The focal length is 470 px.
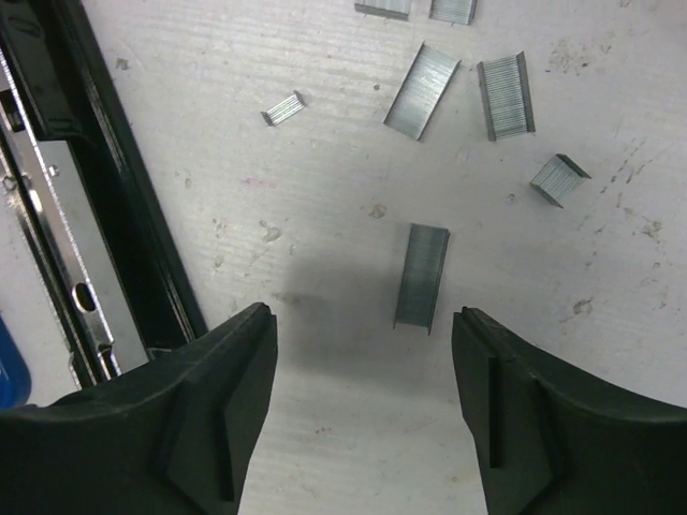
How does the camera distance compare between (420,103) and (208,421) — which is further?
(420,103)

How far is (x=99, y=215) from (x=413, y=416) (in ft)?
0.417

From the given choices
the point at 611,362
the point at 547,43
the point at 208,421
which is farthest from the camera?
the point at 611,362

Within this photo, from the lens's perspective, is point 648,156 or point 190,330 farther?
point 190,330

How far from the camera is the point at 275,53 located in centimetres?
14.6

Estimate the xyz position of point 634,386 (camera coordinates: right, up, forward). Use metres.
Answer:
(0.105, -0.047, 0.160)

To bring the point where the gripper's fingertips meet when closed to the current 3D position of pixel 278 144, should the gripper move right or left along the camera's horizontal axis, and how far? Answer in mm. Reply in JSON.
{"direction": "left", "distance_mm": 28}

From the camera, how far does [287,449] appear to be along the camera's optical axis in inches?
7.19

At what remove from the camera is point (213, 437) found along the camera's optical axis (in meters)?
0.097

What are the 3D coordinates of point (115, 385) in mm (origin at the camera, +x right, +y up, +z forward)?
(-40, -23, 85)

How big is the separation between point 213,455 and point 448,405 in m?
0.099

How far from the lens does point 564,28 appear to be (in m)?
0.135

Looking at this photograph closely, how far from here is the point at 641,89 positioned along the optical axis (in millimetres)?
136

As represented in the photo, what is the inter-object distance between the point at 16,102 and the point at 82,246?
4.2 centimetres

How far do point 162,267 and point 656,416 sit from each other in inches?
5.67

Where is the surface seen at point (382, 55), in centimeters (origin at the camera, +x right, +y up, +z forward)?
(1.2, 6.2, 14.3)

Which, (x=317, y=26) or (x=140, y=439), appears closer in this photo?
(x=140, y=439)

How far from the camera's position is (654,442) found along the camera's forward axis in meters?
0.046

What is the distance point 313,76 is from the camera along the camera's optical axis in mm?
147

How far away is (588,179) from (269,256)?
10.9 cm

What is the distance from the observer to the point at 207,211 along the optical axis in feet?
0.530

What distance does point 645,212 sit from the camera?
0.145m

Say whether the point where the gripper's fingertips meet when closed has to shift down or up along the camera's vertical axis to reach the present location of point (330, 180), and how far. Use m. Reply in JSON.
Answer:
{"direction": "up", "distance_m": 0.043}

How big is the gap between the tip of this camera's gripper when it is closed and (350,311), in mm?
16

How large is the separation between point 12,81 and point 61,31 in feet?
0.080

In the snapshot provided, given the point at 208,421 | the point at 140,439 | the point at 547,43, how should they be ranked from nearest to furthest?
the point at 140,439 → the point at 208,421 → the point at 547,43

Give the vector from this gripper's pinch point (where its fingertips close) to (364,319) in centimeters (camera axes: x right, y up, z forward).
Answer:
(0.1, -0.4, 1.6)
